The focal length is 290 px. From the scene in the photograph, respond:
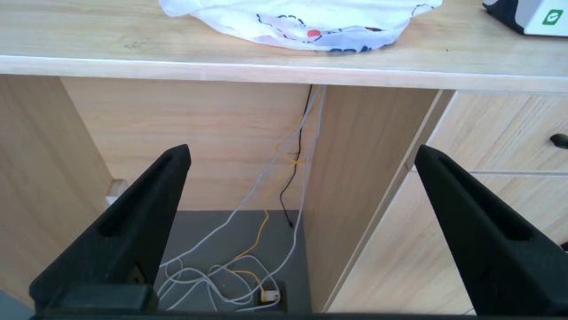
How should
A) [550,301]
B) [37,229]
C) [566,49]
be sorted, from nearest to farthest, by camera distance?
[550,301] → [566,49] → [37,229]

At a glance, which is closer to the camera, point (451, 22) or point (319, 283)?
point (451, 22)

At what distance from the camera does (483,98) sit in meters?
0.333

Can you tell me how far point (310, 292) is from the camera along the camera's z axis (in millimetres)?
1054

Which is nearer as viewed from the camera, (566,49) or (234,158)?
(566,49)

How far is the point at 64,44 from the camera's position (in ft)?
0.920

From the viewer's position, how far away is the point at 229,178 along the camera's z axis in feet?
3.615

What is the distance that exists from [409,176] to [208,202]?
950mm

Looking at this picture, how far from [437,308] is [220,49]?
88.7 cm

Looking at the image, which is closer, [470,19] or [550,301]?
[550,301]

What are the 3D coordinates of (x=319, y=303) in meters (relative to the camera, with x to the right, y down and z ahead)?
(0.118, 0.439, 0.916)

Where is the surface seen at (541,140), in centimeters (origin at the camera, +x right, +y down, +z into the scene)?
(36.5, -3.4, 40.3)

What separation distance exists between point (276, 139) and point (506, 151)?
65.0cm

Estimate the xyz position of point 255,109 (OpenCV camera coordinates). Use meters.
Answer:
(-0.081, -0.164, 0.880)

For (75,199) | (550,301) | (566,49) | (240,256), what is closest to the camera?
(550,301)

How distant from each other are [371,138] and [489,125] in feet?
0.582

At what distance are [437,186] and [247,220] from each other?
3.678ft

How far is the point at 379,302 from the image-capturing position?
0.767m

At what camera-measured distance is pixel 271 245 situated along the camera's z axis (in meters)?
1.140

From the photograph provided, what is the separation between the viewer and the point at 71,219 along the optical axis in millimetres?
838

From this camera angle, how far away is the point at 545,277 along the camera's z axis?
0.227ft

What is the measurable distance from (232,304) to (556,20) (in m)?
1.065

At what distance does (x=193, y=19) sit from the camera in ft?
1.101
